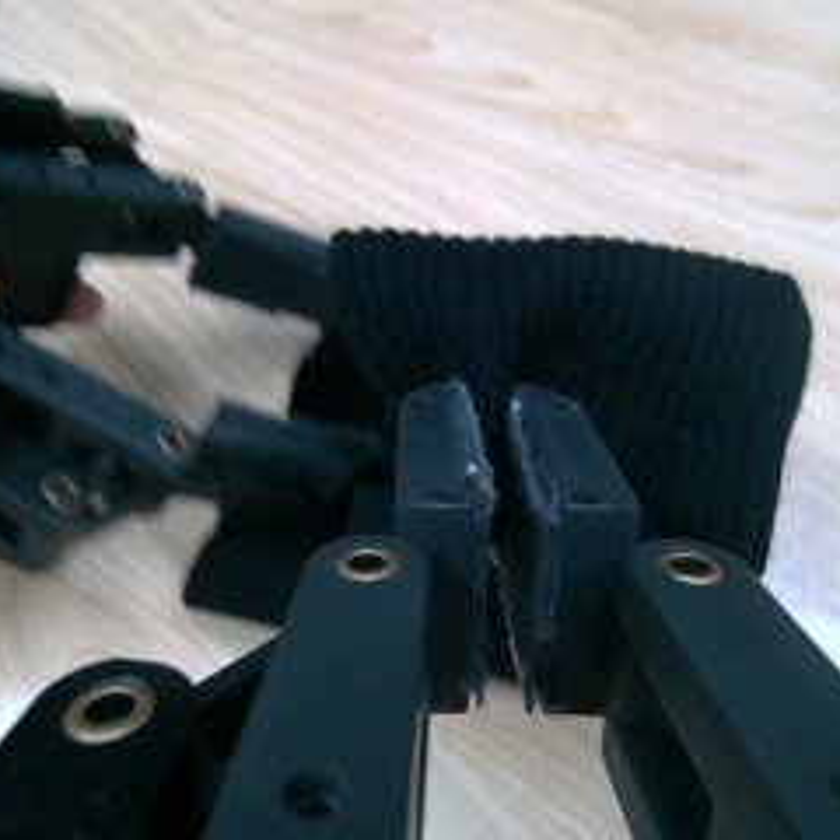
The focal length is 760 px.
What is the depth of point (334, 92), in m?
0.286
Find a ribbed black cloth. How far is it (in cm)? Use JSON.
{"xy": [656, 330], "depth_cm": 12.0}
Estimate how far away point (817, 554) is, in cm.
15.8
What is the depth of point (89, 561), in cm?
18.3
